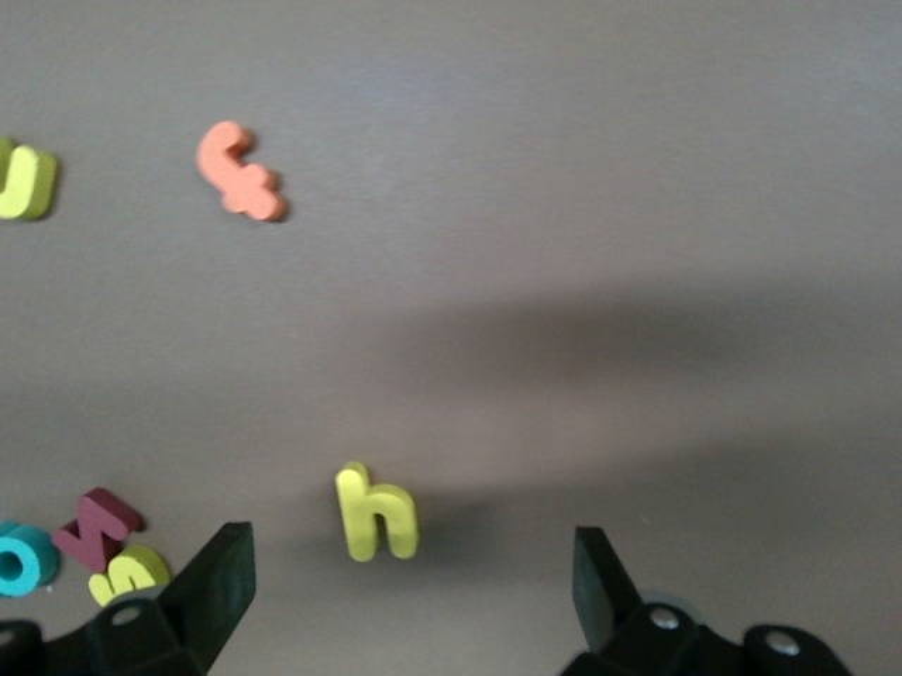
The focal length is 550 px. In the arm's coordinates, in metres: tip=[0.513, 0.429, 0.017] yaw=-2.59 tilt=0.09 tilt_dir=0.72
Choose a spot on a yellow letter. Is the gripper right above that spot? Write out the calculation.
Yellow letter: pixel (361, 500)
Spot straight below the gripper: (429, 503)
Gap right in the image ≈ -0.022 m
Gap up in the image ≈ 0.004 m
Image right, in the arm's axes = (cos(yaw), sin(yaw)) = (cos(-2.59), sin(-2.59)) = (-0.852, -0.524)
Image up, in the arm's axes = (-sin(yaw), cos(yaw)) = (0.524, -0.852)
Move = gap right × image right + gap up × image up = -0.022 × (-0.852, -0.524) + 0.004 × (0.524, -0.852) = (0.021, 0.008) m
Target = tip + move = (0.513, 0.429) + (0.021, 0.008) = (0.534, 0.437) m
Distance to move = √(0.021² + 0.008²) = 0.022 m
Lined up (within 0.02 m)? 0.022 ≥ 0.02, so no
